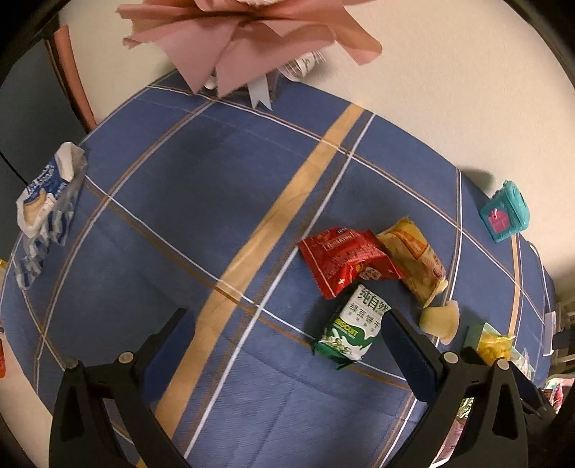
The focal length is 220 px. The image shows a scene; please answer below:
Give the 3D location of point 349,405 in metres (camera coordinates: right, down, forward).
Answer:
(0.061, 0.151, 0.166)

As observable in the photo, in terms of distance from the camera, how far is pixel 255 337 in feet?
0.596

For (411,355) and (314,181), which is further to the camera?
(314,181)

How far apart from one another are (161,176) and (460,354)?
17.00 inches

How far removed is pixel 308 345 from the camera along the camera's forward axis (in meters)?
0.185

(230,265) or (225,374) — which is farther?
(230,265)

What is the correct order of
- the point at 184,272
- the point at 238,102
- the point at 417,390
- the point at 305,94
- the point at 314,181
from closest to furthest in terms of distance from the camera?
the point at 417,390 < the point at 184,272 < the point at 314,181 < the point at 238,102 < the point at 305,94

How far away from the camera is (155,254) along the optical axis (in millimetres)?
195

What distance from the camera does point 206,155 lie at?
24.5cm

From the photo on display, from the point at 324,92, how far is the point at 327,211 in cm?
26.7

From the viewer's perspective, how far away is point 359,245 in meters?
0.177

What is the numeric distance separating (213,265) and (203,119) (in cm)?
22.2

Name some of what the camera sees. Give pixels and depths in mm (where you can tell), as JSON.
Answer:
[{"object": "yellow pack", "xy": [413, 257], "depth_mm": 190}, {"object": "red pack", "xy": [343, 259], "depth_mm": 171}, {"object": "blue-and-white snack bag", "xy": [47, 202]}, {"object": "green-and-white biscuit pack", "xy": [350, 326], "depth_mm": 170}, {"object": "jelly cup", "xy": [440, 320], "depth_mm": 179}]

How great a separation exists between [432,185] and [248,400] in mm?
366

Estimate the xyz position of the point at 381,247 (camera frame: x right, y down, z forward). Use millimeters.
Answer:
(94, 0, 207)

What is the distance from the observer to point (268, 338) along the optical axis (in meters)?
0.183

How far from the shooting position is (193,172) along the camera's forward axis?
0.234 meters

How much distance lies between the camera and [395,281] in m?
0.216
